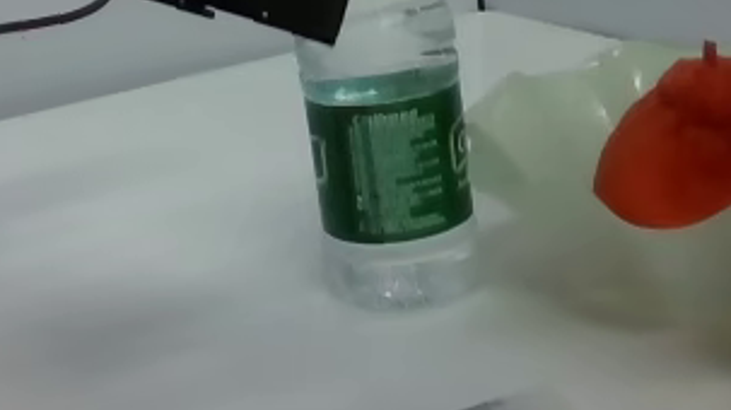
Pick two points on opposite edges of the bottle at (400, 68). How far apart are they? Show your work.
Actual size ≈ 5.7 cm
Edge pixels: (302, 79), (456, 62)
Size in the image = √((456 − 302)² + (79 − 62)²) = 155 px
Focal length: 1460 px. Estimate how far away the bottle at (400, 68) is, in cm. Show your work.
Distance = focal length × actual size ÷ size in the image = 1460 × 5.7 ÷ 155 = 53.7 cm
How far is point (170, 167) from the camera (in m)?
0.766
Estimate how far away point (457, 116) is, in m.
0.546
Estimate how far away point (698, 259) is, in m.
0.475
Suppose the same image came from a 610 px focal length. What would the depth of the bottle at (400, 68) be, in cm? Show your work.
Distance = focal length × actual size ÷ size in the image = 610 × 5.7 ÷ 155 = 22.4 cm
